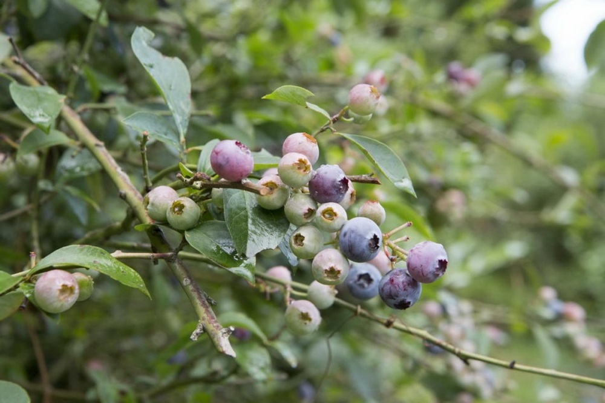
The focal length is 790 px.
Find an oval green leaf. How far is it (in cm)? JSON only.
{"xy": [95, 263], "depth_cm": 23.7}
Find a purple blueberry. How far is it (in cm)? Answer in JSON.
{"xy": [232, 160], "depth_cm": 23.7}
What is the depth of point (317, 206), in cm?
25.1
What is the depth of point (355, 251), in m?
0.245
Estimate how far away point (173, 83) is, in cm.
30.3
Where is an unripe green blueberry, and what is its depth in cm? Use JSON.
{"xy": [55, 291], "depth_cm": 23.7}
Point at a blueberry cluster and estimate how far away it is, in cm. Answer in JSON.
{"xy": [330, 224], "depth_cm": 24.9}
